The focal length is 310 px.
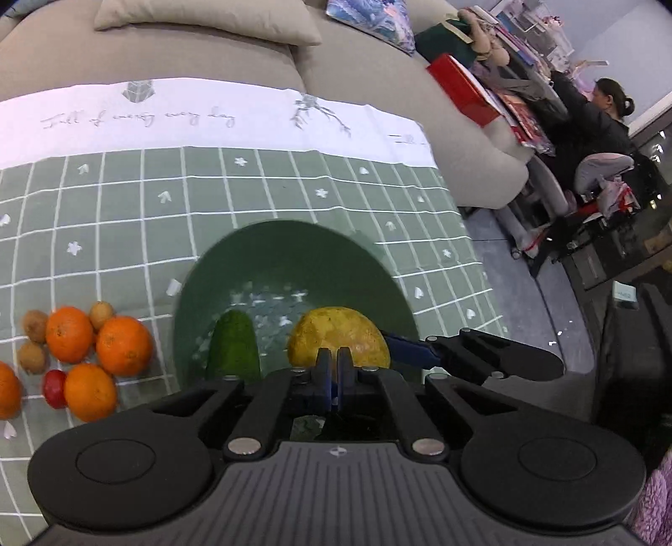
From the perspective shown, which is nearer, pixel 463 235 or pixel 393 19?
pixel 463 235

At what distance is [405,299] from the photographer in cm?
26.2

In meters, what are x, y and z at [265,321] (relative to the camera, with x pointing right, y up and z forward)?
(-0.066, -0.037, 0.277)

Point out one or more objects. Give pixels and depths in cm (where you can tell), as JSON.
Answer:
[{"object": "red fruit", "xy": [55, 389]}, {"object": "seated person", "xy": [605, 114]}, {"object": "green checked tablecloth", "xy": [126, 219], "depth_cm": 24.1}, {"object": "green fruit", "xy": [233, 347]}, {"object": "red box", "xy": [462, 88], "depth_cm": 77.1}, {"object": "beige sofa", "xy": [189, 55], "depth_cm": 36.1}]

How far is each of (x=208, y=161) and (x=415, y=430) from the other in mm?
341

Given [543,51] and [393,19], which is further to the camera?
[543,51]

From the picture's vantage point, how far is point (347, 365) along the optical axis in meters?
0.126

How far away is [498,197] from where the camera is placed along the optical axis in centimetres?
108.6

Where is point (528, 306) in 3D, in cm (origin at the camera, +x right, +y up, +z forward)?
(95.2, -12.8, 136.1)

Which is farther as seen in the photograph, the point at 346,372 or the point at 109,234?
the point at 109,234

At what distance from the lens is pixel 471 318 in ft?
1.398

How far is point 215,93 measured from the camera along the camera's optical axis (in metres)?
0.358

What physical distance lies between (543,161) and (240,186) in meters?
1.505

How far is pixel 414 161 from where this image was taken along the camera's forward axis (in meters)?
0.519

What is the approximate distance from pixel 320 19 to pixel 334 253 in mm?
781

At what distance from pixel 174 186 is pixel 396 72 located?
0.686 meters

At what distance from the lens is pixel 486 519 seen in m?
0.035

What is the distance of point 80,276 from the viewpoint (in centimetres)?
20.0
